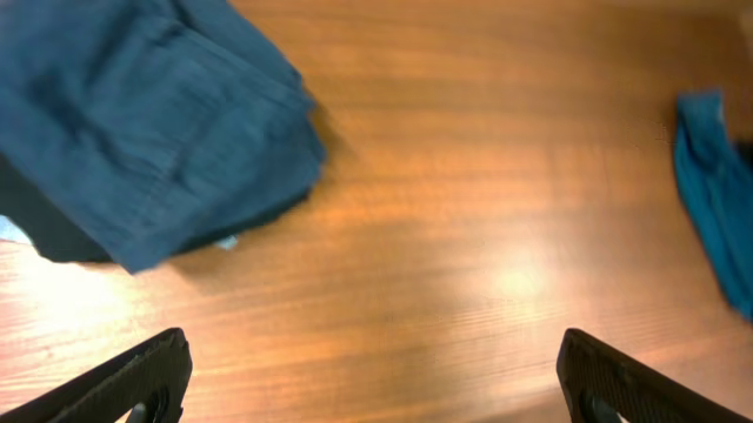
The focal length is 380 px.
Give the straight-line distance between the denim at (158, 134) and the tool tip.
Distance is 27.9 cm.
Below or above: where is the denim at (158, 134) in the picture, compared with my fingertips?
In the picture, the denim at (158, 134) is above the fingertips.
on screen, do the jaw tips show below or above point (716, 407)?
In the image, the jaw tips are above point (716, 407).
